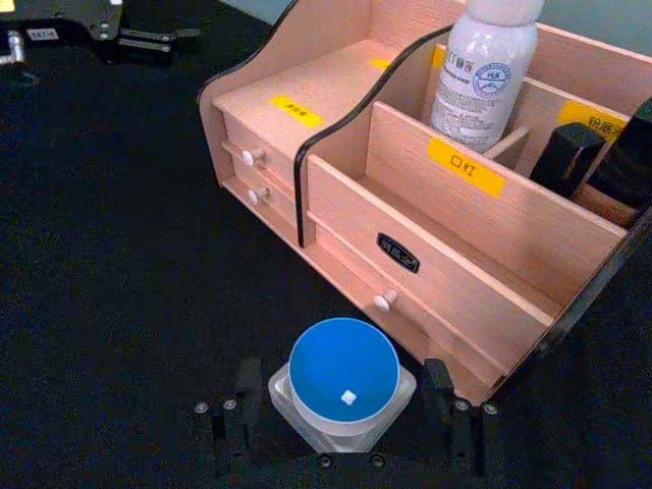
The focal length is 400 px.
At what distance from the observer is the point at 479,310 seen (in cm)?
19.6

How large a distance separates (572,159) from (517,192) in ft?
0.10

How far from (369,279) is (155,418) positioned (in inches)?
6.15

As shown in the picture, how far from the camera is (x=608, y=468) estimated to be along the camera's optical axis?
213mm

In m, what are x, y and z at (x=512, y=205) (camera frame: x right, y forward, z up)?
(0.103, 0.216, 0.021)

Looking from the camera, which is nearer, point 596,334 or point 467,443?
point 467,443

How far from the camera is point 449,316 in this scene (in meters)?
0.22

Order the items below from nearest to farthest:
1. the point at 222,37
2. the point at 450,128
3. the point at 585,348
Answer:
the point at 450,128 < the point at 585,348 < the point at 222,37

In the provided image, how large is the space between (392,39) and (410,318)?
0.25 metres

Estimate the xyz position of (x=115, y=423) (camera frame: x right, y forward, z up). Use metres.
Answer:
(-0.120, 0.229, -0.103)

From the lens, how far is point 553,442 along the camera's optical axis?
22.1 centimetres

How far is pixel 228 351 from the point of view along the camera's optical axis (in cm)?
25.7

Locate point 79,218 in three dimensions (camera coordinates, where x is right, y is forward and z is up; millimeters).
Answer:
(-204, 334, 22)

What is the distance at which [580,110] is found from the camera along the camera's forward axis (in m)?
0.22

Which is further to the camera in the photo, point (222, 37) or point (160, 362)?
point (222, 37)

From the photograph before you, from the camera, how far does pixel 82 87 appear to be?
477mm

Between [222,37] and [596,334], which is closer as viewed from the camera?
[596,334]

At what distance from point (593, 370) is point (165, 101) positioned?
0.47 m

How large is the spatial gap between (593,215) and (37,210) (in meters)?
0.40

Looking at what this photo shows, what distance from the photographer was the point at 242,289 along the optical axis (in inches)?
11.30

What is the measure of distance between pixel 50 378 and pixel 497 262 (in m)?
0.28

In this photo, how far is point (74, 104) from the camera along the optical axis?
45.2 cm

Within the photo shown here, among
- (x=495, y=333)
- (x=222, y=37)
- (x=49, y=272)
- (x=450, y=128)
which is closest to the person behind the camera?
(x=495, y=333)
